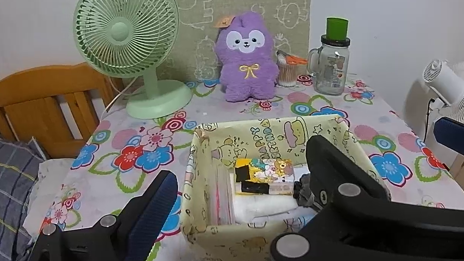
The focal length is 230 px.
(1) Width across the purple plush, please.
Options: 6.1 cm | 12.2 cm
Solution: 12.2 cm
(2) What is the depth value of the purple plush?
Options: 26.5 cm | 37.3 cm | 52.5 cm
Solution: 52.5 cm
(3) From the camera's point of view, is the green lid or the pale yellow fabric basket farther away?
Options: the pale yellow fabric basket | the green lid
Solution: the green lid
